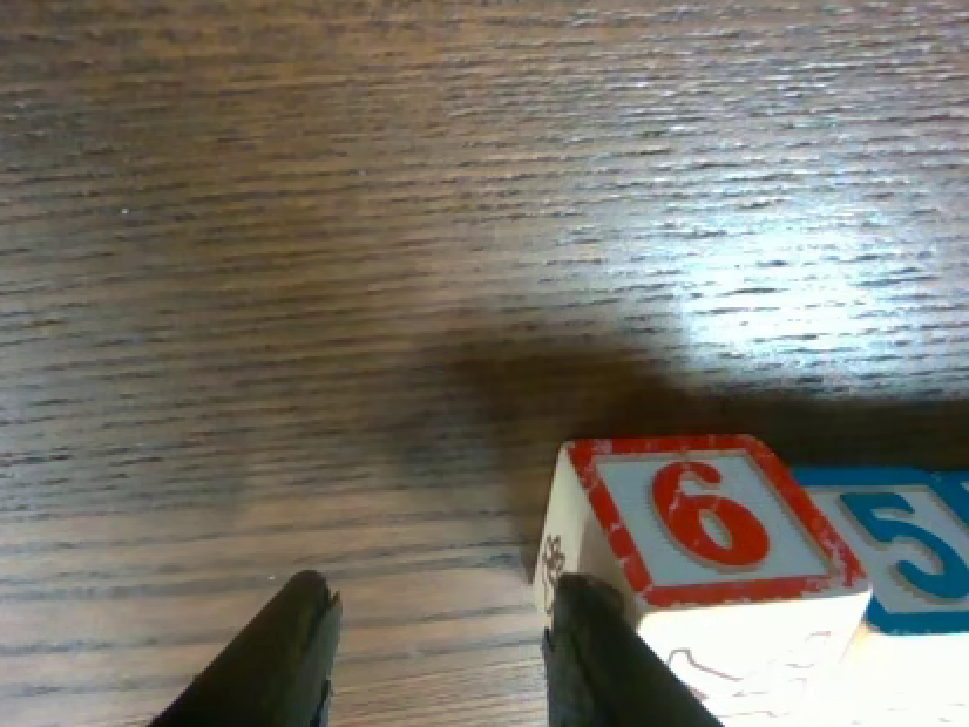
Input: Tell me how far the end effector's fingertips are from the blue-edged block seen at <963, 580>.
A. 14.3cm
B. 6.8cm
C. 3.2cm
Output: B
